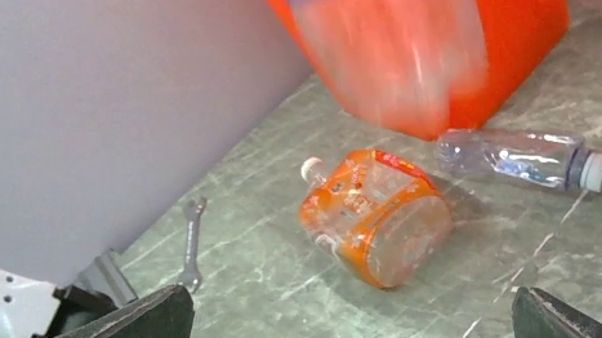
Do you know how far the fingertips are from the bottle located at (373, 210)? 14.5 in.
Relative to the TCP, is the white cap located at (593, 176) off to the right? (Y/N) Y.
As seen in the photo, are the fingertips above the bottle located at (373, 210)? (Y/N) N.
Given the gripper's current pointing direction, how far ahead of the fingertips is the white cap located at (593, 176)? 10.2 in.
